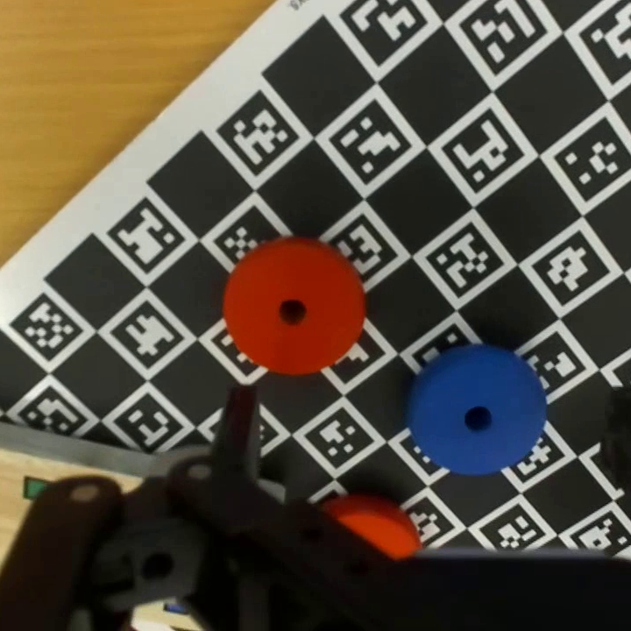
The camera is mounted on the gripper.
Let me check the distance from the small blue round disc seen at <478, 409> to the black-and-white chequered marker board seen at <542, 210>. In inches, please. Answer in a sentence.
The real-world distance between the small blue round disc seen at <478, 409> and the black-and-white chequered marker board seen at <542, 210> is approximately 2.2 in.
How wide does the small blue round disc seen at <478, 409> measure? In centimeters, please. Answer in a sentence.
To grasp the small blue round disc seen at <478, 409>, the gripper must open about 3.7 cm.
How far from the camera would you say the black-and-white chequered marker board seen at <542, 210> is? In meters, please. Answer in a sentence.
The camera sees the black-and-white chequered marker board seen at <542, 210> at a depth of 0.165 m.
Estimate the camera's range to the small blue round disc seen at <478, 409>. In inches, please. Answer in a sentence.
The small blue round disc seen at <478, 409> appears at a camera distance of 7.1 in.
